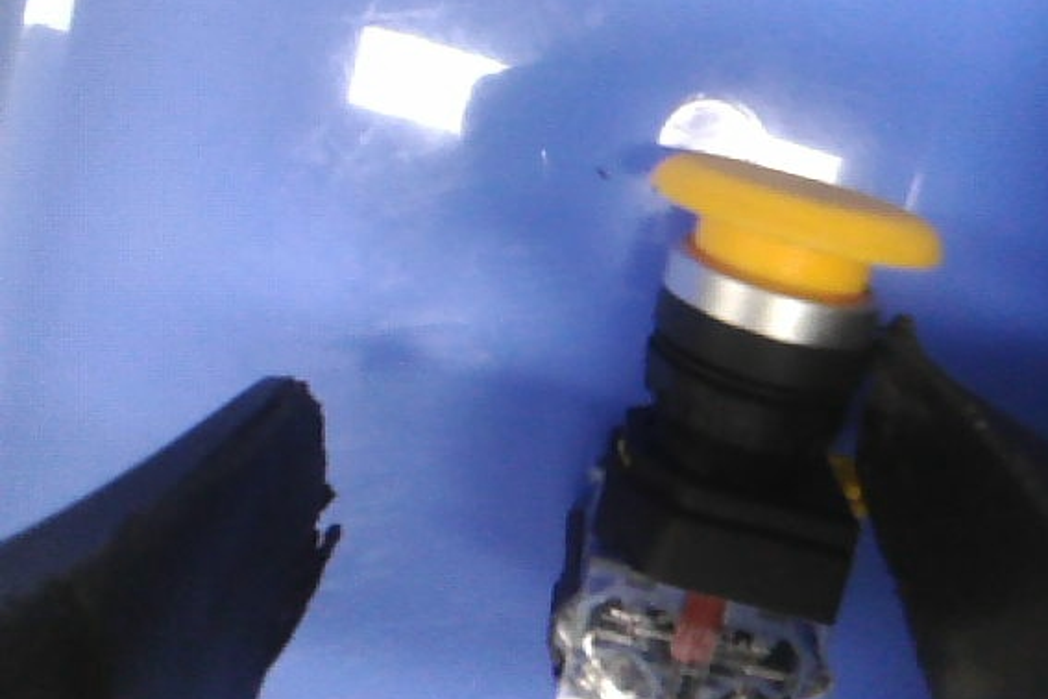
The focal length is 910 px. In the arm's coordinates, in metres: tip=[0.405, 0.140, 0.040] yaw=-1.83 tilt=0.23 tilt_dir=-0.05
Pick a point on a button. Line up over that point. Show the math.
Button: pixel (749, 429)
Going straight down, the gripper lands at: (591, 461)
Gap right in the image ≈ 0.020 m
Gap up in the image ≈ 0.008 m
Image right, in the arm's axes = (cos(yaw), sin(yaw)) = (cos(-1.83), sin(-1.83)) = (-0.256, -0.967)
Image up, in the arm's axes = (-sin(yaw), cos(yaw)) = (0.967, -0.256)
Move = gap right × image right + gap up × image up = 0.020 × (-0.256, -0.967) + 0.008 × (0.967, -0.256) = (0.003, -0.021) m
Goal = tip + move = (0.405, 0.140) + (0.003, -0.021) = (0.408, 0.119) m
Distance to move = √(0.003² + (-0.021)²) = 0.021 m
Already lined up (within 0.02 m)? 0.021 ≥ 0.02, so no
